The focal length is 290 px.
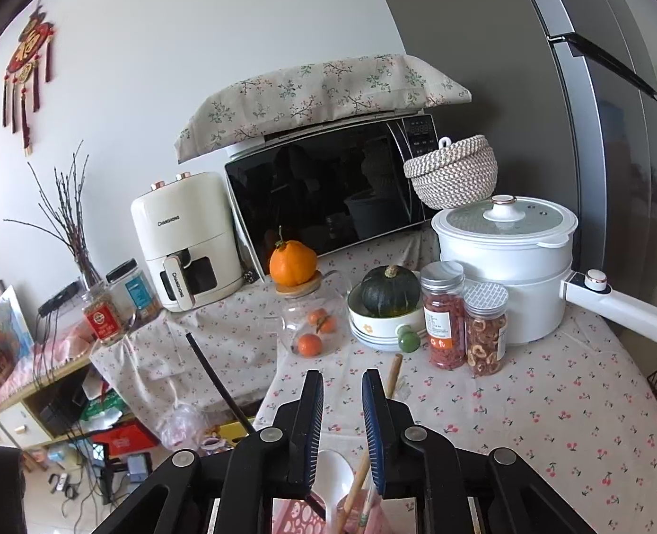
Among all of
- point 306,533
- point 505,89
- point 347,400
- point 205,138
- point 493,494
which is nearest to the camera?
point 493,494

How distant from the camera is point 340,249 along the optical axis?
0.60 m

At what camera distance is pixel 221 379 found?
0.62 m

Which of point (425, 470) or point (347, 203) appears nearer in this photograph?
point (425, 470)

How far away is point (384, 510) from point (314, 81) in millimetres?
653

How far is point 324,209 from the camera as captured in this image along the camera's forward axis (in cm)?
57.7

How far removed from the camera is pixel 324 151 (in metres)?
0.54

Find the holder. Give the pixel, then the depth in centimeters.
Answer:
[299, 533], 16.4 centimeters

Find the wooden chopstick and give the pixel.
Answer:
(392,374)

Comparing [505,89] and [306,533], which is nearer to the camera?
[306,533]

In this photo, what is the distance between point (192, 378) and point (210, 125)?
55.8 centimetres

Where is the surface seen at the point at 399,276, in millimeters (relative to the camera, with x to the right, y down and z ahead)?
(113, 14, 457)

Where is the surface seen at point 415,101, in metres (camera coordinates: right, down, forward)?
(0.168, -0.343, 0.508)

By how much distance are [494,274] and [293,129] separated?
428 millimetres

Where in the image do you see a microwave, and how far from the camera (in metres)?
(333, 194), 0.570 metres

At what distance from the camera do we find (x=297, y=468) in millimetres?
63

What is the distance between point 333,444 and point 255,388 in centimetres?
37.4

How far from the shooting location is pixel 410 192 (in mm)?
604

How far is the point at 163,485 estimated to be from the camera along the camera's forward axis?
48 millimetres

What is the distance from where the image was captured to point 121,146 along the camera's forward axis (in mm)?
667
